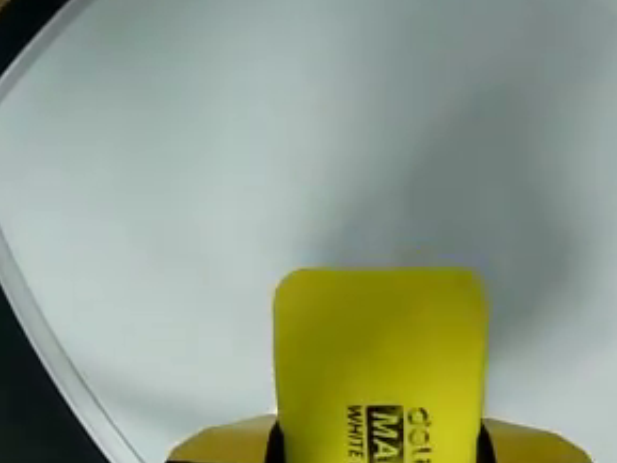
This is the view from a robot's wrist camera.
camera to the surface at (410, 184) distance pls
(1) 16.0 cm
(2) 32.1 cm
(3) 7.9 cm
1
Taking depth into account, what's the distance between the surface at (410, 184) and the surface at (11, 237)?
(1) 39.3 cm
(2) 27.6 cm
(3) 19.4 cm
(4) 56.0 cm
3
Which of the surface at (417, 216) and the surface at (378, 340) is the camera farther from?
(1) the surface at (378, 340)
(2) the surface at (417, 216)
2
